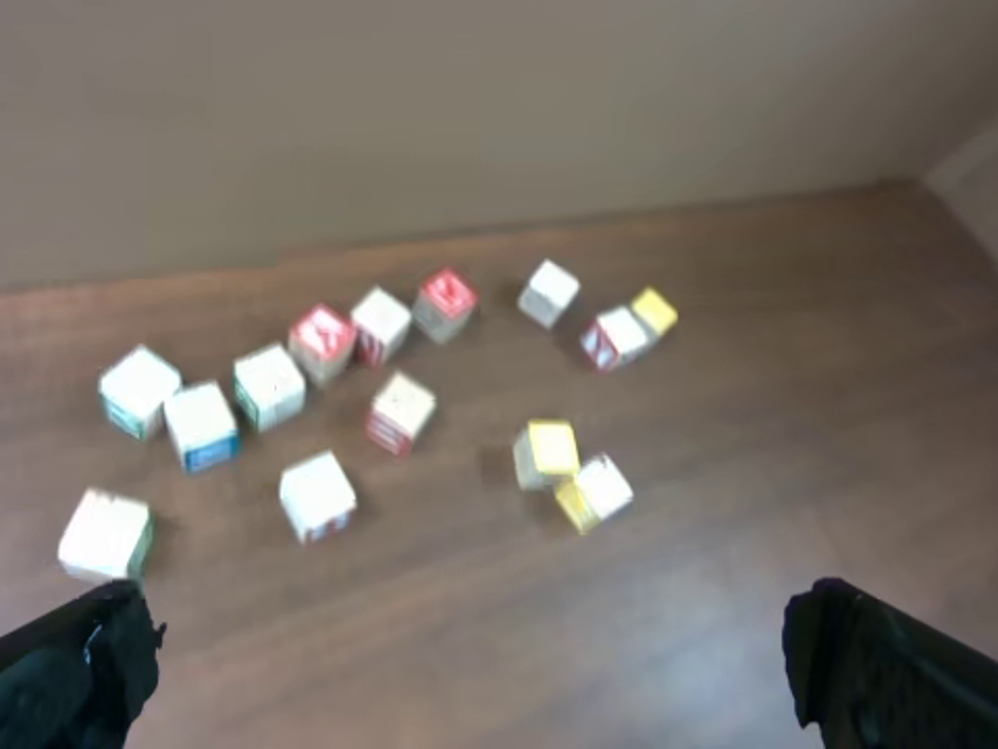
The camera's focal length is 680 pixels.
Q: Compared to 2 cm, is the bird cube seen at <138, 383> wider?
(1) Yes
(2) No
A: (1) Yes
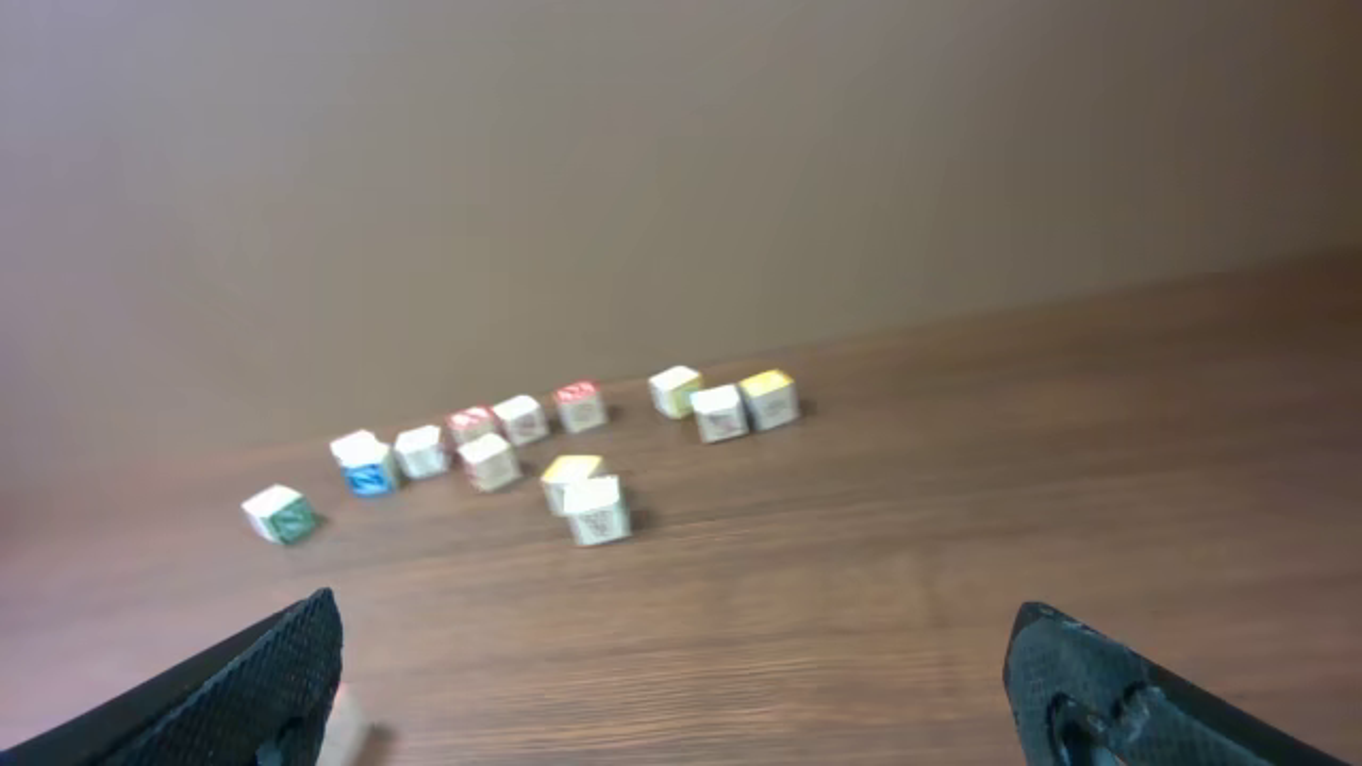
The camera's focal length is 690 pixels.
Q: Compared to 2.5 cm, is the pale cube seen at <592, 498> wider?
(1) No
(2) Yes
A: (2) Yes
